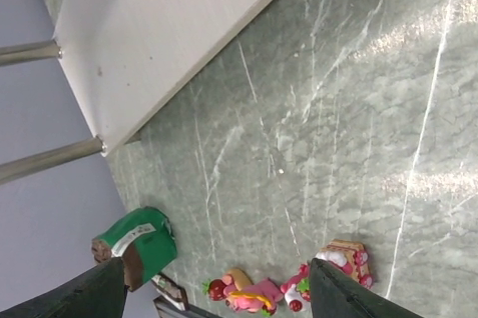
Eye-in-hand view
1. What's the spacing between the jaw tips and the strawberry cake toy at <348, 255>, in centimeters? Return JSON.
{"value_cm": 24.7}
